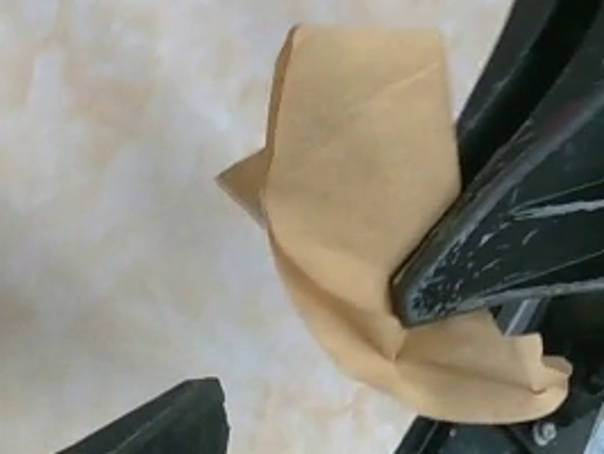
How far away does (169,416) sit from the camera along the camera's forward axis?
0.127 metres

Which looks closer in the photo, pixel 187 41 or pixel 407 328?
pixel 407 328

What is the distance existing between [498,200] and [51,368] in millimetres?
215

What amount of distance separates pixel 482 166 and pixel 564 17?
4.0 cm

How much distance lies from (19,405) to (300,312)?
7.22 inches

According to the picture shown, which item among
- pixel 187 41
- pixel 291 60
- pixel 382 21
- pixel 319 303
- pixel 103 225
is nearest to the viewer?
pixel 291 60

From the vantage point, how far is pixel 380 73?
6.88 inches

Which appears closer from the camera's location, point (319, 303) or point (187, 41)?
point (319, 303)

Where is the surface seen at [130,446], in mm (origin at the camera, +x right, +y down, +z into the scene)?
(-21, 28, 114)

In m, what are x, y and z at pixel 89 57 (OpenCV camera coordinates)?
(-0.091, -0.074, 0.417)

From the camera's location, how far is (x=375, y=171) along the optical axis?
0.184 m

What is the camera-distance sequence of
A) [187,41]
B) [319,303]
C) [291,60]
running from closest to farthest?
[291,60] → [319,303] → [187,41]

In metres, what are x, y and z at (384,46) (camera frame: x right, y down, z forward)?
(0.016, -0.035, 0.174)

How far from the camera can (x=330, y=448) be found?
410 millimetres

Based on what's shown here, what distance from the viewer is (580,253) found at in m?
0.213

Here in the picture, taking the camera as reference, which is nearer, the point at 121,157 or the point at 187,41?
the point at 121,157

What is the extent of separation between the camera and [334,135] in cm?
17.4

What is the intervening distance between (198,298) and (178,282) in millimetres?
11

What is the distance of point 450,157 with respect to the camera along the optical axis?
196 millimetres

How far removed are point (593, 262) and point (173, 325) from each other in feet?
0.713

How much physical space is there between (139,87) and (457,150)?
257 mm

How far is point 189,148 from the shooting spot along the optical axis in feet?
1.409

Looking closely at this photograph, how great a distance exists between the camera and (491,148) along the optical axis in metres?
0.212
